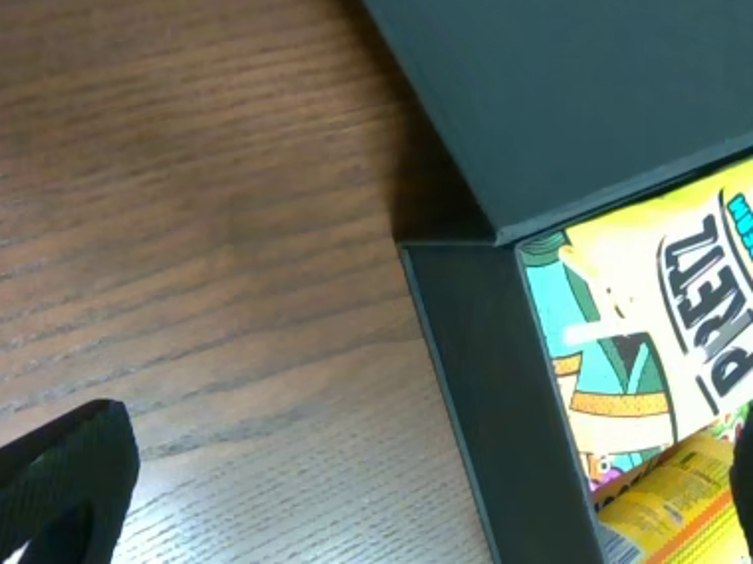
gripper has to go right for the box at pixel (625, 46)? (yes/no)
Yes.

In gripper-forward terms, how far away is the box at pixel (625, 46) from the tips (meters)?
0.156m.

